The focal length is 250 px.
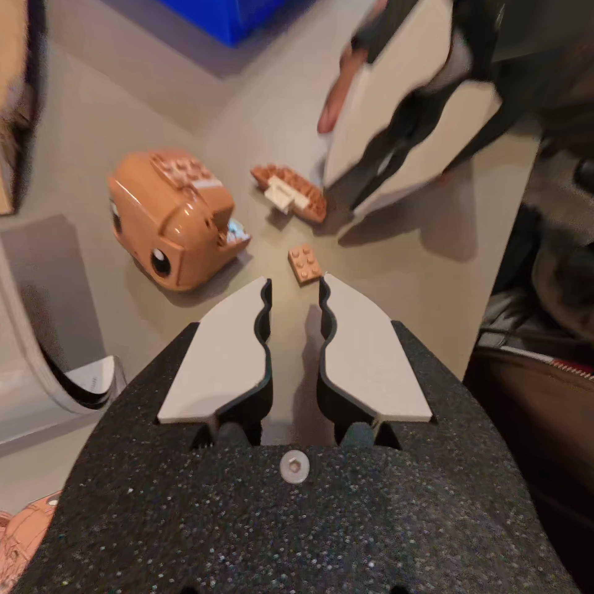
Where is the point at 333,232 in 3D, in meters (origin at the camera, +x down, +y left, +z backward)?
(-0.049, -0.028, -0.190)

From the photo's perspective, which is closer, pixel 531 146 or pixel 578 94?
pixel 578 94

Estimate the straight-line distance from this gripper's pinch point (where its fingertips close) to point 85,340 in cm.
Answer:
13.8

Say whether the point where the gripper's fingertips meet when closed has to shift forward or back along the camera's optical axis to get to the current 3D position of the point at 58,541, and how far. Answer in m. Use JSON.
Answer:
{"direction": "back", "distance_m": 0.101}

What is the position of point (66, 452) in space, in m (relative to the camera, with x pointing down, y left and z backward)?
(0.086, 0.128, -0.138)

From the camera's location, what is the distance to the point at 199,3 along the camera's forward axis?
0.653 ft

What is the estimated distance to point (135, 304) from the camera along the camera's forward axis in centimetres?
16.5

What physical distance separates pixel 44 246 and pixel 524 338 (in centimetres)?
47.5

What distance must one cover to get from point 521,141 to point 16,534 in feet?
1.478

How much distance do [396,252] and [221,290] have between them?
0.133 meters

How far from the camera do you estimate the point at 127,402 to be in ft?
0.216

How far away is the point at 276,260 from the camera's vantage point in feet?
0.593

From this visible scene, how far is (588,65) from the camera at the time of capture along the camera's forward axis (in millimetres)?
173

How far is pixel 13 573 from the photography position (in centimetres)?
12.6

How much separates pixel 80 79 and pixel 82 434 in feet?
0.857

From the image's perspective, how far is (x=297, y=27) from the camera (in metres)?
0.232

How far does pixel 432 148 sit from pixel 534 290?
31.5 centimetres

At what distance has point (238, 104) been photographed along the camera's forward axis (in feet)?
0.680

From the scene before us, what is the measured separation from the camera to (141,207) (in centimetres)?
11.7

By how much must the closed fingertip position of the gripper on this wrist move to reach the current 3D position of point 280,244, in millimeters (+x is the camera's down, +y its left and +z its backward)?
(-29, 12, -40)

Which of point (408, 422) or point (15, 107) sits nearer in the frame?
point (408, 422)

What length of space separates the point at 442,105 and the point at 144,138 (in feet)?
0.673

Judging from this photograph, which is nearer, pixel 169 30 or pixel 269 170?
pixel 269 170

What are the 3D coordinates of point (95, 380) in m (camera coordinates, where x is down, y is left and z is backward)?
(0.048, 0.116, -0.143)

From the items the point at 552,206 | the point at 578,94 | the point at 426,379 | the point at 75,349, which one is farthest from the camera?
the point at 552,206

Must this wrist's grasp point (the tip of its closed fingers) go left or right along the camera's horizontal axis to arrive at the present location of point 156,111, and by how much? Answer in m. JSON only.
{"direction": "left", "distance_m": 0.111}

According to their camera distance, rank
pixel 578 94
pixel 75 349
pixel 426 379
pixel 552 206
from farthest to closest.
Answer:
pixel 552 206 → pixel 578 94 → pixel 75 349 → pixel 426 379
